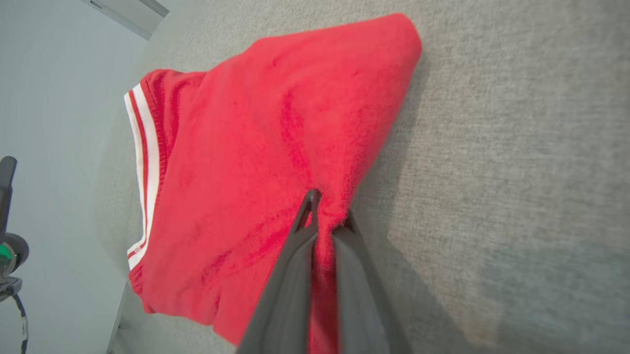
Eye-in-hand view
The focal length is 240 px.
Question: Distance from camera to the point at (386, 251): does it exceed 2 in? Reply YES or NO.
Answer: YES.

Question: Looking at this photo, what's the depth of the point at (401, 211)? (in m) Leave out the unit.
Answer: 0.092

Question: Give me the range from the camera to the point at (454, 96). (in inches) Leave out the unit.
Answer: 3.5

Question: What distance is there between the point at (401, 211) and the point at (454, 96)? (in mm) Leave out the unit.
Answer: 47

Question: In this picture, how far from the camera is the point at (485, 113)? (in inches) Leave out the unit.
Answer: 3.2

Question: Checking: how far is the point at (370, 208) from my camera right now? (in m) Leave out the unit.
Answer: 0.100

